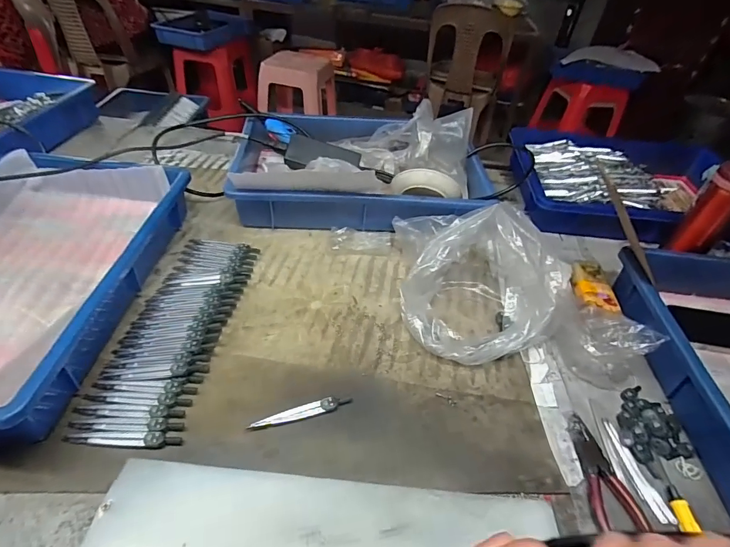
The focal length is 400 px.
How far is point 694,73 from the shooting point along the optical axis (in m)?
1.999

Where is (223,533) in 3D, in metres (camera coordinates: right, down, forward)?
(-0.120, 0.221, 0.343)

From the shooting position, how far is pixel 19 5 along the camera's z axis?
105.6cm

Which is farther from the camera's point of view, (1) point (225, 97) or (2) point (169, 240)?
(1) point (225, 97)

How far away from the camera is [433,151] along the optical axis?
2.299ft

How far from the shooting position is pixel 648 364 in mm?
529

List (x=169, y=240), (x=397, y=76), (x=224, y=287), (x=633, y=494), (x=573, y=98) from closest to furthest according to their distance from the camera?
(x=633, y=494) < (x=224, y=287) < (x=169, y=240) < (x=573, y=98) < (x=397, y=76)

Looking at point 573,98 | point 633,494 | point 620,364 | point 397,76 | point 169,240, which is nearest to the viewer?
point 633,494

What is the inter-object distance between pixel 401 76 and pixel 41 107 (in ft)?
6.507

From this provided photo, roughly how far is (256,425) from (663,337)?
47.5 cm

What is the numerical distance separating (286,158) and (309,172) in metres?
0.087

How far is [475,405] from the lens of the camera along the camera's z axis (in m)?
0.466

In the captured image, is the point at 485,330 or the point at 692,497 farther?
the point at 485,330

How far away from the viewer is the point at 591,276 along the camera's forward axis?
1.999ft

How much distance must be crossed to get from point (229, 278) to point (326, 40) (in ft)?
6.828

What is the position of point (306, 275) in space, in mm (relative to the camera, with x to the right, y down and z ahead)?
(-87, 3, 601)

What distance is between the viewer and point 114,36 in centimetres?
162.2

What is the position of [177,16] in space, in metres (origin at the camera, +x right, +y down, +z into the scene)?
(-0.844, -1.160, 1.820)

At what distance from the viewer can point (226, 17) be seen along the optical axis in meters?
1.859

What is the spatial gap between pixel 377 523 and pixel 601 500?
0.724 feet

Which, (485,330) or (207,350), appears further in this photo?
(485,330)

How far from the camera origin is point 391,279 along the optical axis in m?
0.613

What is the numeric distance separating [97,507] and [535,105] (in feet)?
7.525
